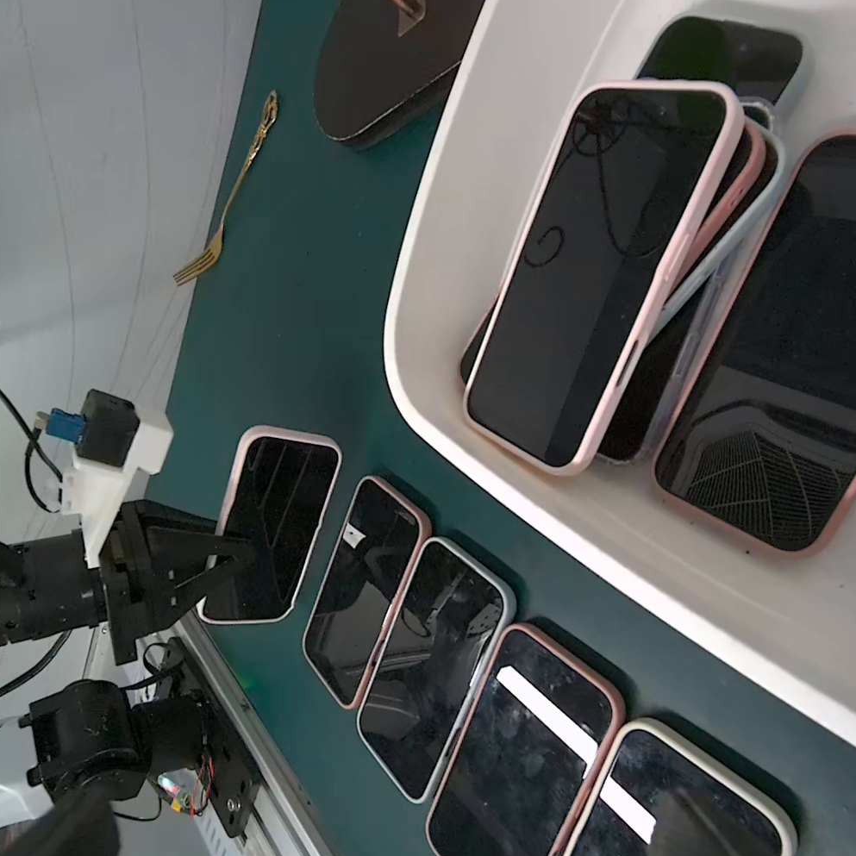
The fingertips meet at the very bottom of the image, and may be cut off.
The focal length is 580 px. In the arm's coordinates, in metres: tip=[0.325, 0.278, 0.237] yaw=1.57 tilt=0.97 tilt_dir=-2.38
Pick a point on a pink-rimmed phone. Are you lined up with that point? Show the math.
Pink-rimmed phone: pixel (843, 336)
Spot straight below the gripper: (742, 698)
Gap right in the picture ≈ 0.050 m
Gap up in the picture ≈ 0.135 m
Picture right, in the arm's axes = (cos(yaw), sin(yaw)) = (cos(1.57), sin(1.57)) = (0.001, 1.000)
Picture up, in the arm's axes = (-sin(yaw), cos(yaw)) = (-1.000, 0.001)
Move = gap right × picture right + gap up × picture up = 0.050 × (0.001, 1.000) + 0.135 × (-1.000, 0.001) = (-0.135, 0.050) m
Target = tip + move = (0.325, 0.278) + (-0.135, 0.050) = (0.190, 0.328) m
Distance to move = √((-0.135)² + 0.050²) = 0.144 m
Lined up (within 0.02 m)? 0.144 ≥ 0.02, so no
